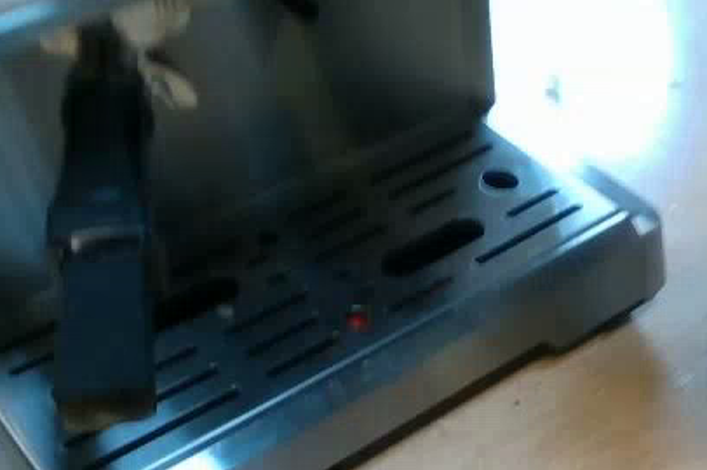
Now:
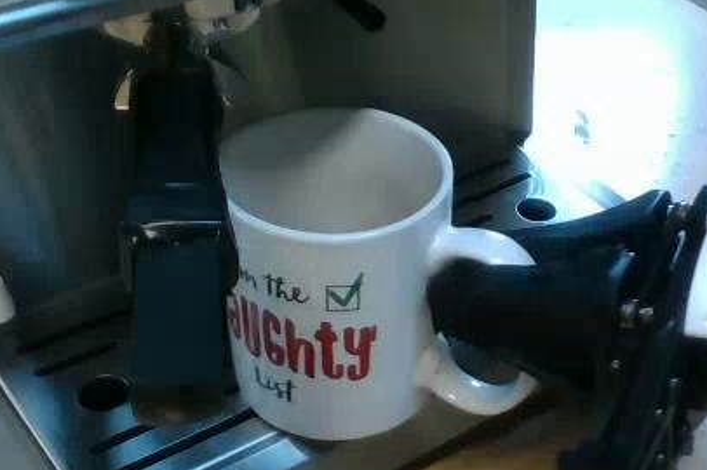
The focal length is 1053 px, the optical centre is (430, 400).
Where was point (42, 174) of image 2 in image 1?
[0, 179]
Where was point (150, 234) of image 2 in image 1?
[74, 245]
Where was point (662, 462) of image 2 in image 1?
moved
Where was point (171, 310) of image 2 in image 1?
[97, 317]
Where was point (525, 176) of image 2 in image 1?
[486, 147]
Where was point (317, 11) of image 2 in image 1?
out of view
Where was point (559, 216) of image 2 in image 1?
[523, 183]
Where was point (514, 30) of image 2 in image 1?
out of view
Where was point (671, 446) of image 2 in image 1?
moved
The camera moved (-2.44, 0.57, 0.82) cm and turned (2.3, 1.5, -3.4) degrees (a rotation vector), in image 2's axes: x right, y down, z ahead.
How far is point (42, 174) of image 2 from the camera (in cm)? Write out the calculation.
Match in image 1: (0, 179)
Lens distortion: small
Corrected for the turn = (0, 179) rotated by (-2.3, -1.5, 3.4) degrees = (-16, 195)
Parallax in x = -16 - 42 = -58 px
Pixels from centre = -16 - 430 = -446 px
Depth = (focal length × move right - pixels from centre × move ahead) / parallax = (1053 × (-2.44) - (-446) × 0.82) / (-58) = (-2569.32 - (-365.72)) / (-58) = -2203.6 / (-58) = 38.0 cm
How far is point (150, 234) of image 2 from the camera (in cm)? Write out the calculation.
Match in image 1: (74, 245)
Lens distortion: small
Corrected for the turn = (74, 245) rotated by (-2.3, -1.5, 3.4) degrees = (54, 265)
Parallax in x = 54 - 150 = -96 px
Pixels from centre = 54 - 430 = -376 px
Depth = (focal length × move right - pixels from centre × move ahead) / parallax = (1053 × (-2.44) - (-376) × 0.82) / (-96) = (-2569.32 - (-308.32)) / (-96) = -2261 / (-96) = 23.6 cm
